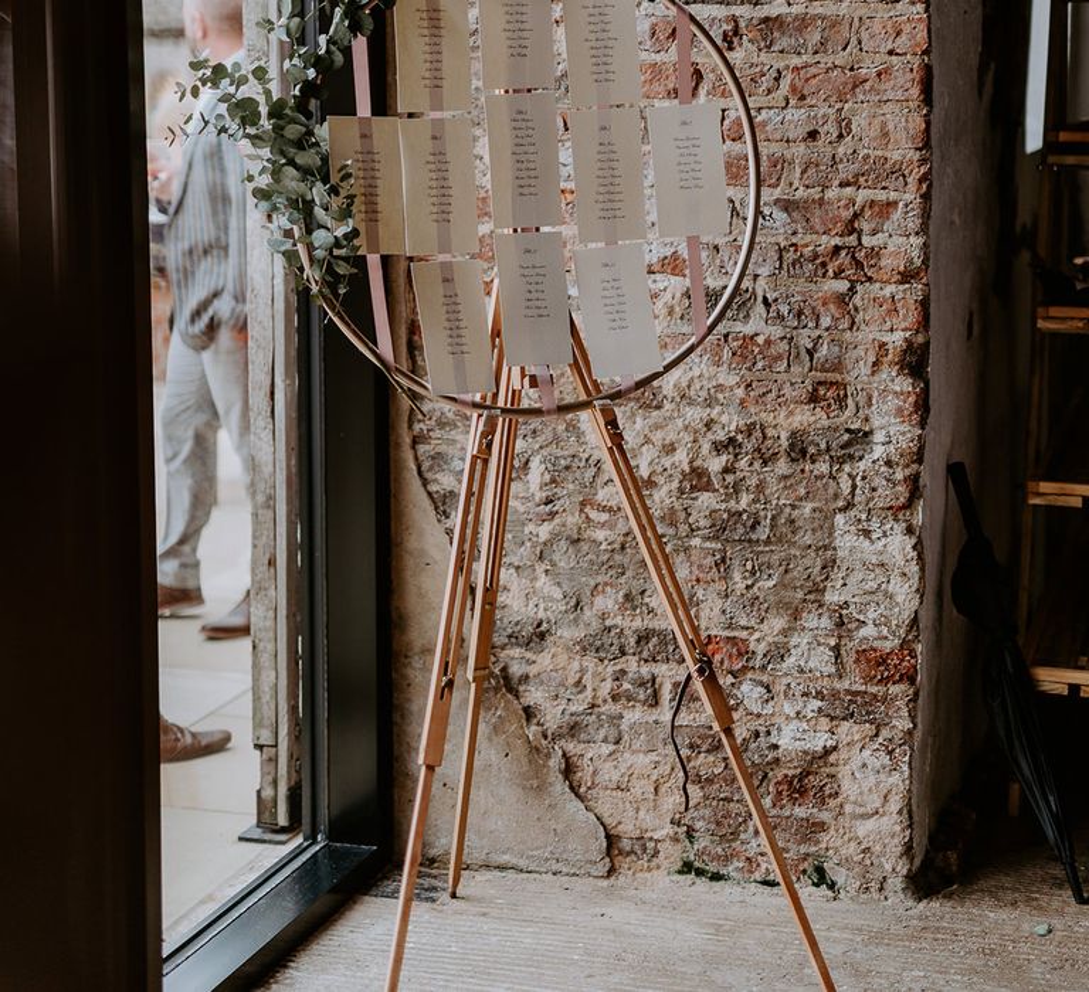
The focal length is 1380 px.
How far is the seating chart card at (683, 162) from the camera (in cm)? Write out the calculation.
Opposite edges: (683, 105), (693, 237)
Actual size ≈ 20.5 cm
Size in pixels = √((693 - 683)² + (237 - 105)²) = 132 px
Distance from the camera = focal length × actual size / size in pixels = 1380 × 20.5 / 132 = 214.3 cm
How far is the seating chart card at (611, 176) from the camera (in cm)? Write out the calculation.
Opposite edges: (604, 108), (612, 244)
Actual size ≈ 20.7 cm
Size in pixels = √((612 - 604)² + (244 - 108)²) = 136 px
Distance from the camera = focal length × actual size / size in pixels = 1380 × 20.7 / 136 = 210.0 cm
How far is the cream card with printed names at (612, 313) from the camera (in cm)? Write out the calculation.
Opposite edges: (606, 246), (628, 381)
Actual size ≈ 21.3 cm
Size in pixels = √((628 - 606)² + (381 - 246)²) = 137 px
Distance from the camera = focal length × actual size / size in pixels = 1380 × 21.3 / 137 = 214.6 cm
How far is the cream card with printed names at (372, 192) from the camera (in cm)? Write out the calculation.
Opposite edges: (360, 116), (370, 254)
Actual size ≈ 20.1 cm
Size in pixels = √((370 - 360)² + (254 - 116)²) = 138 px
Distance from the camera = focal length × actual size / size in pixels = 1380 × 20.1 / 138 = 201.0 cm
